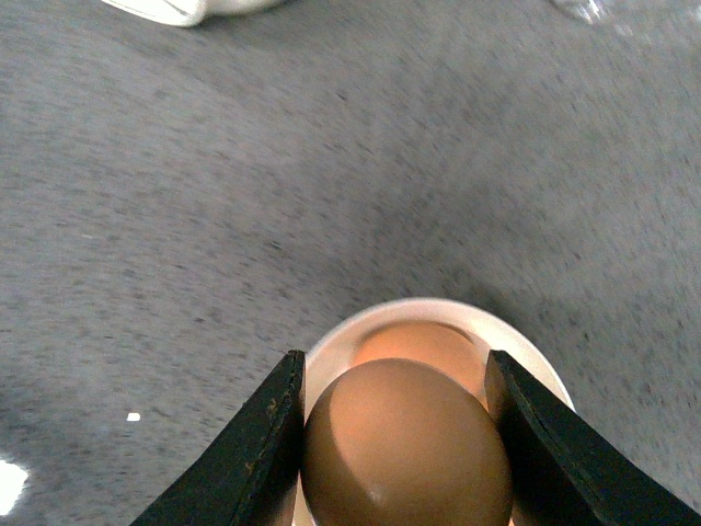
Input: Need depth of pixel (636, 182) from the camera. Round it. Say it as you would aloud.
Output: Twenty-four centimetres.
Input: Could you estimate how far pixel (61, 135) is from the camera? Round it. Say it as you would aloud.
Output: Twenty-five centimetres.
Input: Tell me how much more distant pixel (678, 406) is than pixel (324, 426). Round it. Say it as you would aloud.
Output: Twelve centimetres.
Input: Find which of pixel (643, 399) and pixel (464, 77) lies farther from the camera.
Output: Pixel (464, 77).
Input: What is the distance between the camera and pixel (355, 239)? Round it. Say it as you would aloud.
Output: Twenty-three centimetres.
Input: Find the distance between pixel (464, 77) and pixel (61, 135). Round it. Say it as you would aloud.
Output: Twenty-three centimetres.
